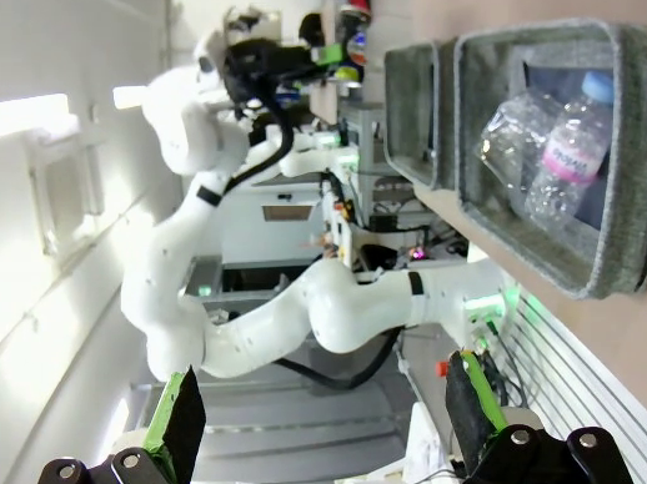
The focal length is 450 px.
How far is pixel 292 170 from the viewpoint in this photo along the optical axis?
2.141 meters

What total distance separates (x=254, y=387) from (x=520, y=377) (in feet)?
12.183

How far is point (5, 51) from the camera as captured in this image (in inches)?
78.21

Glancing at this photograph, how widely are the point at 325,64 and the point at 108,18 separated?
13.025 ft

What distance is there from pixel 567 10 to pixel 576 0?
0.064 ft

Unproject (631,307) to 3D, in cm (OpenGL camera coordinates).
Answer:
(28.1, -5.7, -34.5)

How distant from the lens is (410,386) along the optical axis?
4.192 meters

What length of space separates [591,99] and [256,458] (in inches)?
147.80

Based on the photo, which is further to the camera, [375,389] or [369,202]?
[375,389]

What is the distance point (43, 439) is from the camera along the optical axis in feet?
6.807

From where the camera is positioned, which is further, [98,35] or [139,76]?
[139,76]

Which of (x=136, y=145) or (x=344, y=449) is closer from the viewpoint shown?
(x=344, y=449)

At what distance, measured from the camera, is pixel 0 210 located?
197.3 centimetres

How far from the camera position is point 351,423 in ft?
12.573

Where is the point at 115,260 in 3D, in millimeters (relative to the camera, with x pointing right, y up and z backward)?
(-1727, -144, -3526)

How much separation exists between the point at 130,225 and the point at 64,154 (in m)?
1.336

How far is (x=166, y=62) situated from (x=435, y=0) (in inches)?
222.30

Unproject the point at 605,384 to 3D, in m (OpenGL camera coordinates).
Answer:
(0.408, -0.202, -0.547)

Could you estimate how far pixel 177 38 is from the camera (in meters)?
5.439

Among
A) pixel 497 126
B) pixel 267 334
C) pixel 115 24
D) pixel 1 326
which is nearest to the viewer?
pixel 497 126

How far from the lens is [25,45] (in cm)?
219.0

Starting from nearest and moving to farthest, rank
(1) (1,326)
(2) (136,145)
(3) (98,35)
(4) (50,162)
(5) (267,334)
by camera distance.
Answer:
(5) (267,334) → (1) (1,326) → (4) (50,162) → (3) (98,35) → (2) (136,145)

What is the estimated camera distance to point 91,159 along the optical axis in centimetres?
314.2
